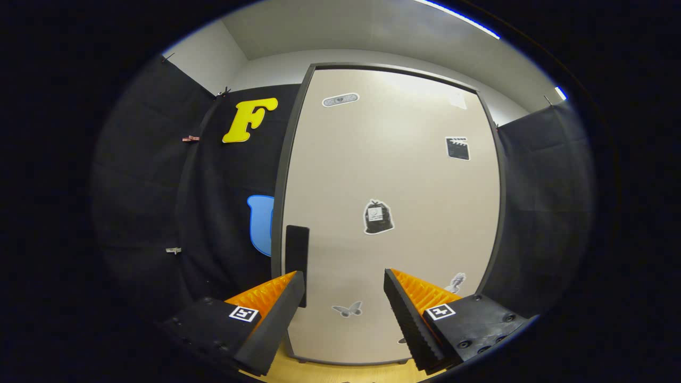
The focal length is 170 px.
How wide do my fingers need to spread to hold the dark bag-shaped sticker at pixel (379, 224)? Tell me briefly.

Best guess: 1.4 inches.

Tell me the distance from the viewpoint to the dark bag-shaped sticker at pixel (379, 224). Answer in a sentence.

The camera is 9.0 inches from the dark bag-shaped sticker at pixel (379, 224).

